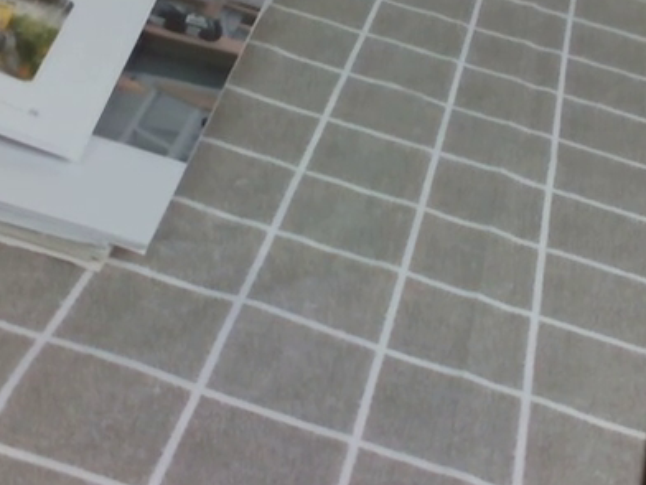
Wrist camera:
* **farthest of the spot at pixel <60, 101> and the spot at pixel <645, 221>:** The spot at pixel <645, 221>
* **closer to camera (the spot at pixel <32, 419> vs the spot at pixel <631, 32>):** The spot at pixel <32, 419>
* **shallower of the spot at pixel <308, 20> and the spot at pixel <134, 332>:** The spot at pixel <134, 332>
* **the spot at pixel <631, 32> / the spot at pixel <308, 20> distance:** 182 millimetres
